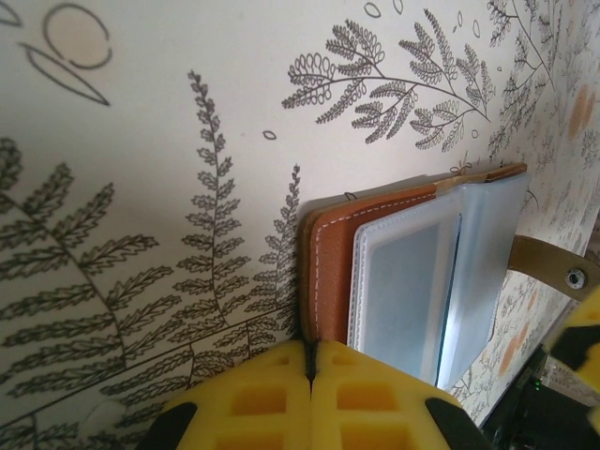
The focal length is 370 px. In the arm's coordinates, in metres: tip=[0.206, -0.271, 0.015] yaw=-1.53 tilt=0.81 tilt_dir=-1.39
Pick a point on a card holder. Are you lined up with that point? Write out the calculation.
Card holder: pixel (328, 272)
Spot straight below the gripper: (300, 353)
Gap right in the image ≈ 0.005 m
Gap up in the image ≈ 0.024 m
Image right, in the arm's axes = (cos(yaw), sin(yaw)) = (cos(-1.53), sin(-1.53)) = (0.041, -0.999)
Image up, in the arm's axes = (-sin(yaw), cos(yaw)) = (0.999, 0.041)
Move = gap right × image right + gap up × image up = 0.005 × (0.041, -0.999) + 0.024 × (0.999, 0.041) = (0.024, -0.004) m
Target = tip + move = (0.206, -0.271) + (0.024, -0.004) = (0.230, -0.275) m
Distance to move = √(0.024² + (-0.004)²) = 0.024 m
Lined up (within 0.02 m)? 0.024 ≥ 0.02, so no
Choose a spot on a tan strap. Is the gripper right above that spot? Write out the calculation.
Tan strap: pixel (548, 268)
Spot straight below the gripper: (300, 353)
Gap right in the image ≈ 0.154 m
Gap up in the image ≈ -0.024 m, after correcting for the viewing angle (in raw pixels, the point is above the landing spot)
Image right, in the arm's axes = (cos(yaw), sin(yaw)) = (cos(-1.53), sin(-1.53)) = (0.041, -0.999)
Image up, in the arm's axes = (-sin(yaw), cos(yaw)) = (0.999, 0.041)
Move = gap right × image right + gap up × image up = 0.154 × (0.041, -0.999) + (-0.024) × (0.999, 0.041) = (-0.018, -0.155) m
Target = tip + move = (0.206, -0.271) + (-0.018, -0.155) = (0.188, -0.426) m
Distance to move = √((-0.018)² + (-0.155)²) = 0.156 m
Lined up (within 0.02 m)? 0.156 ≥ 0.02, so no
